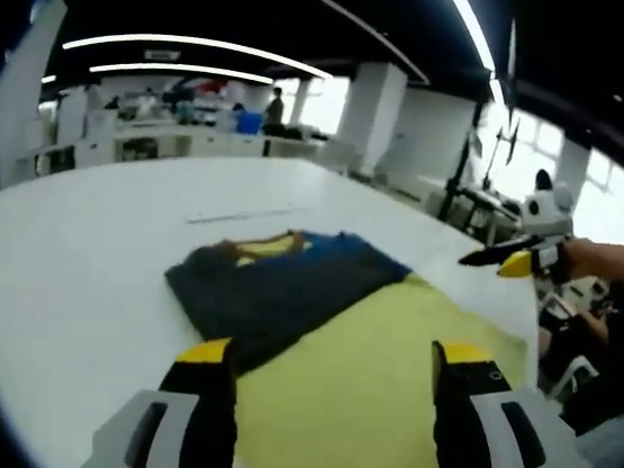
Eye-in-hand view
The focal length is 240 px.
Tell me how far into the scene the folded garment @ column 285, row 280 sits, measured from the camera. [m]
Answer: 0.290 m
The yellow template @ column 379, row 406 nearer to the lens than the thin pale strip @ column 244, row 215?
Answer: yes
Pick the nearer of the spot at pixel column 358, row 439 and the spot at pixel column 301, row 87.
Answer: the spot at pixel column 358, row 439
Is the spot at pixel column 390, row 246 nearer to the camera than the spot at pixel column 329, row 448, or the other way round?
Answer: the spot at pixel column 329, row 448
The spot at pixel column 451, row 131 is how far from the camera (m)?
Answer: 3.764 m
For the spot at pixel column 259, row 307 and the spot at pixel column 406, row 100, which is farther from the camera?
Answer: the spot at pixel column 406, row 100
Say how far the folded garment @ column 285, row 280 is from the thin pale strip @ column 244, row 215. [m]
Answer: 0.211 m
